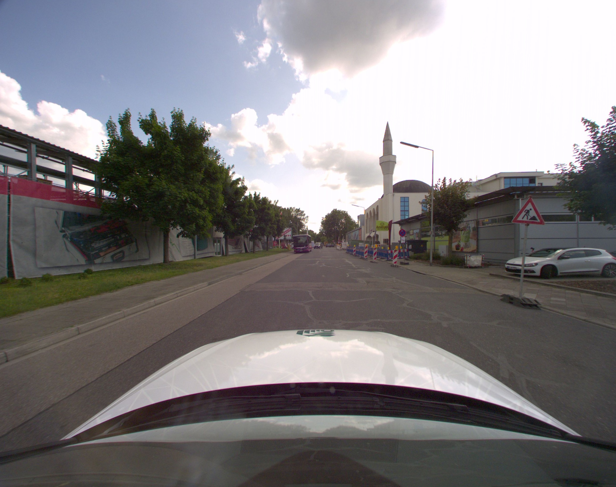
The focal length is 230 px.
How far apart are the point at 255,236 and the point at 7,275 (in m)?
23.7

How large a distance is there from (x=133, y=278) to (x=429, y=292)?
1110 cm

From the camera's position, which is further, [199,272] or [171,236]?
[171,236]

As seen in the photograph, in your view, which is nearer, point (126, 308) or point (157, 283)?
point (126, 308)

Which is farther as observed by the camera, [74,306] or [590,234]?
[590,234]

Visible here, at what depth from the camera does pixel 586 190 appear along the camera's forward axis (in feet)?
29.6

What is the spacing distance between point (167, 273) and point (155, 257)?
683 cm

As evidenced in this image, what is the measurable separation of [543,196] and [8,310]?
82.5ft

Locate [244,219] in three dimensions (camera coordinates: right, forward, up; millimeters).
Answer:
(-6851, 23421, 2225)

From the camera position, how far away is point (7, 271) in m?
8.91

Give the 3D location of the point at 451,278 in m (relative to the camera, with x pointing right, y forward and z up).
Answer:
(6.63, 10.93, -1.69)

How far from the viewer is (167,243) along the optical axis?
14.9 metres

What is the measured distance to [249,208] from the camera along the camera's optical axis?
80.9 feet

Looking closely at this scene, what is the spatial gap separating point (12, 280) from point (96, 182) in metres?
6.98

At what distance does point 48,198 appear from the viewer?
10172mm

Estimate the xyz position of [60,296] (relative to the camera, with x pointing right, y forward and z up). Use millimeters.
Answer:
(-7060, 6449, -1502)

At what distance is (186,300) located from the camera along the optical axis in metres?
7.02

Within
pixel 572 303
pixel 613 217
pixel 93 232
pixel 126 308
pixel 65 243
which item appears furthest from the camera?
pixel 93 232

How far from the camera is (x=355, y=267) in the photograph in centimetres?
1471

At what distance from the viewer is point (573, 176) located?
29.3 feet

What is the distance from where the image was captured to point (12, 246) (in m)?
8.97

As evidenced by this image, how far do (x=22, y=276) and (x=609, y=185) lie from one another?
21.9 m

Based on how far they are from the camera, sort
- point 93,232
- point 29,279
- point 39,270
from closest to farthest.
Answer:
point 29,279 < point 39,270 < point 93,232
